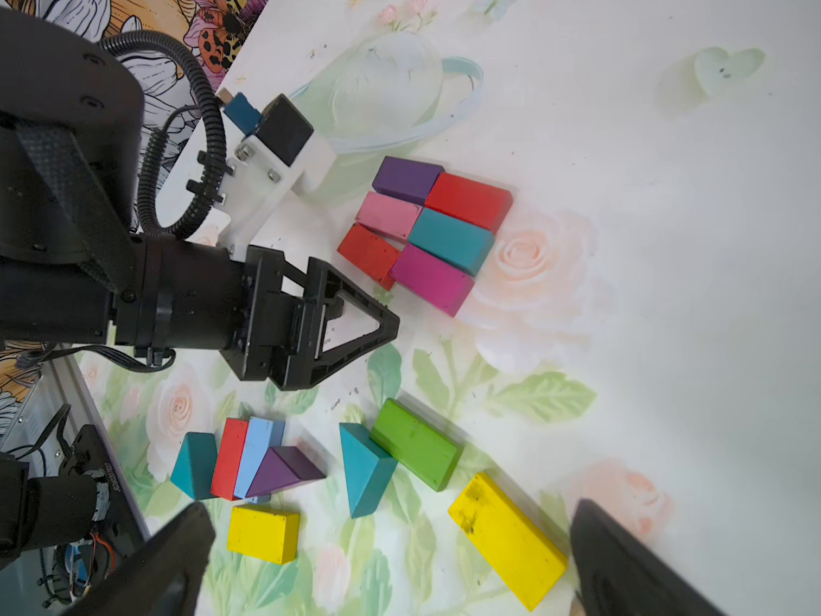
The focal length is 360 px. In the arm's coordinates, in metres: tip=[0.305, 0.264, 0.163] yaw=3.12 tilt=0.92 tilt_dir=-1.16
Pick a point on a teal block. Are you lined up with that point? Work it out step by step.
Teal block: at (371, 464)
Going straight down, the gripper lands at: (513, 477)
Gap right in the image ~ -0.082 m
Gap up in the image ~ 0.005 m
Image right, in the arm's axes = (cos(yaw), sin(yaw)) = (cos(3.12), sin(3.12)) = (-1.000, 0.022)
Image up, in the arm's axes = (-sin(yaw), cos(yaw)) = (-0.022, -1.000)
Move = gap right * image right + gap up * image up = -0.082 * (-1.000, 0.022) + 0.005 * (-0.022, -1.000) = (0.082, -0.007) m
Target = tip + move = (0.305, 0.264) + (0.082, -0.007) = (0.387, 0.257) m
Length of the move = sqrt(0.082**2 + (-0.007)**2) = 0.082 m
Lined up (within 0.02 m)? 0.082 >= 0.02, so no
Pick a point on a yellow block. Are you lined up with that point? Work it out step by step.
Yellow block: at (516, 547)
Going straight down, the gripper lands at: (513, 477)
Gap right in the image ~ 0.002 m
Gap up in the image ~ -0.032 m
Image right, in the arm's axes = (cos(yaw), sin(yaw)) = (cos(3.12), sin(3.12)) = (-1.000, 0.022)
Image up, in the arm's axes = (-sin(yaw), cos(yaw)) = (-0.022, -1.000)
Move = gap right * image right + gap up * image up = 0.002 * (-1.000, 0.022) + (-0.032) * (-0.022, -1.000) = (-0.001, 0.032) m
Target = tip + move = (0.305, 0.264) + (-0.001, 0.032) = (0.304, 0.296) m
Length of the move = sqrt((-0.001)**2 + 0.032**2) = 0.032 m
Lined up (within 0.02 m)? 0.032 >= 0.02, so no
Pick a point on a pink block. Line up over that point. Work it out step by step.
Pink block: at (440, 283)
Going straight down, the gripper lands at: (513, 477)
Gap right in the image ~ -0.037 m
Gap up in the image ~ 0.121 m
Image right, in the arm's axes = (cos(yaw), sin(yaw)) = (cos(3.12), sin(3.12)) = (-1.000, 0.022)
Image up, in the arm's axes = (-sin(yaw), cos(yaw)) = (-0.022, -1.000)
Move = gap right * image right + gap up * image up = -0.037 * (-1.000, 0.022) + 0.121 * (-0.022, -1.000) = (0.034, -0.122) m
Target = tip + move = (0.305, 0.264) + (0.034, -0.122) = (0.339, 0.142) m
Length of the move = sqrt(0.034**2 + (-0.122)**2) = 0.127 m
Lined up already (within 0.02 m)? 0.127 >= 0.02, so no
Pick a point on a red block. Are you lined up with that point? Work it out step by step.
Red block: at (465, 199)
Going straight down, the gripper lands at: (513, 477)
Gap right in the image ~ -0.014 m
Gap up in the image ~ 0.180 m
Image right, in the arm's axes = (cos(yaw), sin(yaw)) = (cos(3.12), sin(3.12)) = (-1.000, 0.022)
Image up, in the arm's axes = (-sin(yaw), cos(yaw)) = (-0.022, -1.000)
Move = gap right * image right + gap up * image up = -0.014 * (-1.000, 0.022) + 0.180 * (-0.022, -1.000) = (0.010, -0.180) m
Target = tip + move = (0.305, 0.264) + (0.010, -0.180) = (0.315, 0.084) m
Length of the move = sqrt(0.010**2 + (-0.180)**2) = 0.180 m
Lined up (within 0.02 m)? 0.180 >= 0.02, so no
